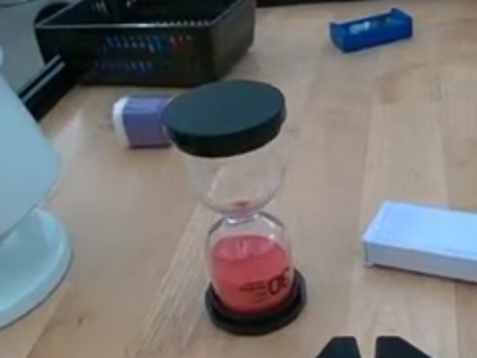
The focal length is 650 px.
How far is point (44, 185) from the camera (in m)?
0.300
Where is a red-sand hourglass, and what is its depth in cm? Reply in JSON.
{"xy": [223, 120], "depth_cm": 22.8}
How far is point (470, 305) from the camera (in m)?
0.279
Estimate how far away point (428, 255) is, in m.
0.288
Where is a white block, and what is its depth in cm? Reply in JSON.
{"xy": [426, 239], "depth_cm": 29.2}
